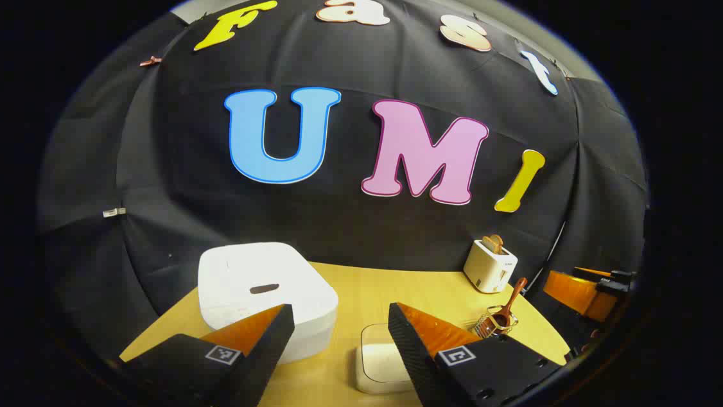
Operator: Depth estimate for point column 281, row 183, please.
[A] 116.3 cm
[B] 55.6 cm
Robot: B
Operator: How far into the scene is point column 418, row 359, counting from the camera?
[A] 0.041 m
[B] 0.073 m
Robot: B
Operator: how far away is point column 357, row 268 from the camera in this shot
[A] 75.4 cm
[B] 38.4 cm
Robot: A
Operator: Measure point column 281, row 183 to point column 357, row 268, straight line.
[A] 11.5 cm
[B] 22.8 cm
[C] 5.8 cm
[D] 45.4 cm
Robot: D
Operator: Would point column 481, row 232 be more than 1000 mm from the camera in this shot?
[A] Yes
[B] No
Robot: B
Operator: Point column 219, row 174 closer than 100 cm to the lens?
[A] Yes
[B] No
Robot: A
